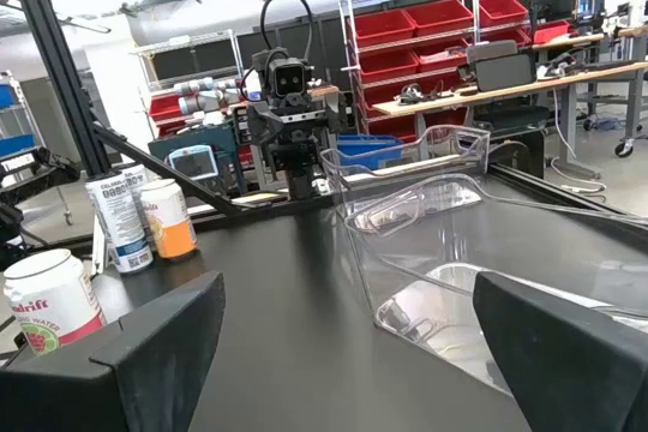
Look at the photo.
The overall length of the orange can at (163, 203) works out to 0.12 m.
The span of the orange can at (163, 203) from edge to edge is 0.06 m.
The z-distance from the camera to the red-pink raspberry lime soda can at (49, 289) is 0.33 m.
